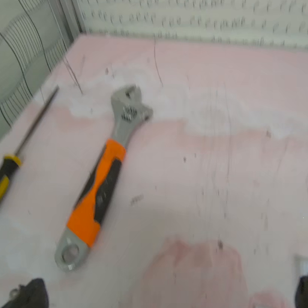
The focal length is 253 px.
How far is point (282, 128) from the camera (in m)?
0.272
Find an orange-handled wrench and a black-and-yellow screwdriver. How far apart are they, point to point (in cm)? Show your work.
Orange-handled wrench: pixel (103, 180), depth ≈ 23.1 cm
Black-and-yellow screwdriver: pixel (3, 184), depth ≈ 23.9 cm
Offset in the image plane ≈ 9.6 cm
Depth offset = 23.9 − 23.1 = 0.8 cm
Total distance = √(offset in the image plane² + depth offset²) = √(9.6² + 0.8²) = 9.6 cm
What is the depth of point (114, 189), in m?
0.235
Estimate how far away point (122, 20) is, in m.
0.418
